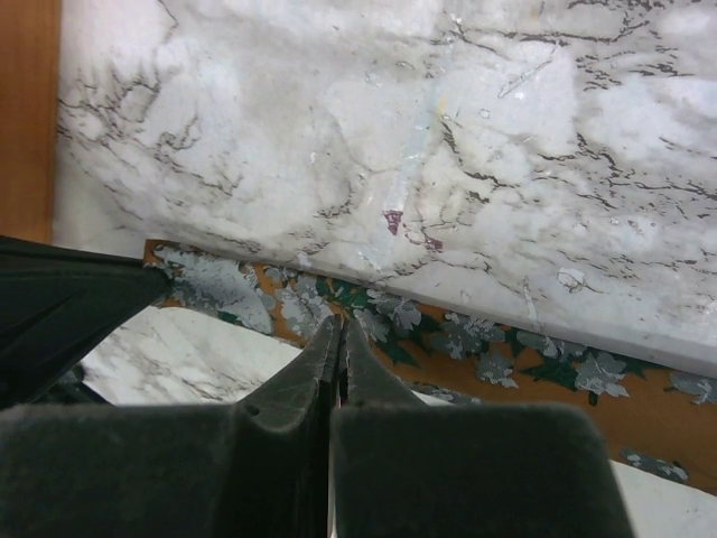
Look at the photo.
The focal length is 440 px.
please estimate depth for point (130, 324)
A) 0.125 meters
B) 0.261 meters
B
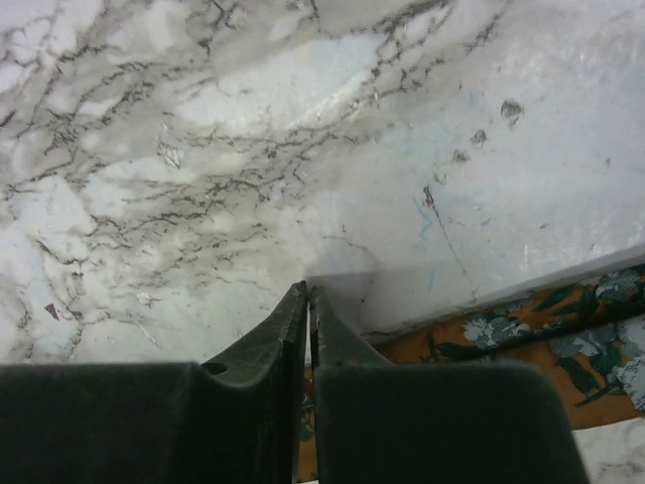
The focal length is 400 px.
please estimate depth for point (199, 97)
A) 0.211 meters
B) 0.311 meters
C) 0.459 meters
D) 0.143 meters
D
